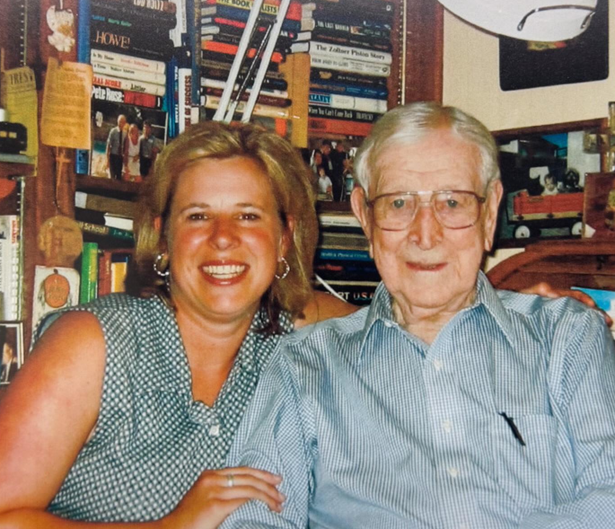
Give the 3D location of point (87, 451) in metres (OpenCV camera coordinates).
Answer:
(-0.40, 0.34, 1.42)

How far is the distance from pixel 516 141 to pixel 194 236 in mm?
1323

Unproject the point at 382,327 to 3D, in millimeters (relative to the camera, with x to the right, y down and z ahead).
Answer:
(141, 120, 1507)

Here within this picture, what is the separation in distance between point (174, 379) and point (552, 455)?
691 millimetres

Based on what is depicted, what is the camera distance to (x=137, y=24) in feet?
7.61

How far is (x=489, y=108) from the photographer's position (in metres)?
2.57

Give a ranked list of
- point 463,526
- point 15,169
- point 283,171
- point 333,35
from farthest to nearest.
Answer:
point 333,35
point 15,169
point 283,171
point 463,526

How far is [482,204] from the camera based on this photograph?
1.51 metres

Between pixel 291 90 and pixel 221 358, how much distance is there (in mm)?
1202

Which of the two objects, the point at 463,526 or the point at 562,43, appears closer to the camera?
the point at 463,526

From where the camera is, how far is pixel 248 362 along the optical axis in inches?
62.5

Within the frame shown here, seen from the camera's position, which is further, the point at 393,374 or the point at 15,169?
the point at 15,169

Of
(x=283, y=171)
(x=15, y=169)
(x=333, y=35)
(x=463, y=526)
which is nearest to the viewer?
(x=463, y=526)

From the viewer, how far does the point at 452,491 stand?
1.32m

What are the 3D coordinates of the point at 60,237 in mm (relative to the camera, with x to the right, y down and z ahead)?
(-675, -72, 2183)

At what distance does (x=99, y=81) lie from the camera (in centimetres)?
226

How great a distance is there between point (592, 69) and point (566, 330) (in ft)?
4.15

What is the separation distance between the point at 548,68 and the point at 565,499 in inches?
60.1

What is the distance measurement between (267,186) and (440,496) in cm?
69

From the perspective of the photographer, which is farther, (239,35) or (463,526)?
(239,35)

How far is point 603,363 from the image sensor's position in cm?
134

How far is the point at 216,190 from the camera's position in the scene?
5.14 ft

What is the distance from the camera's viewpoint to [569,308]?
1460 mm
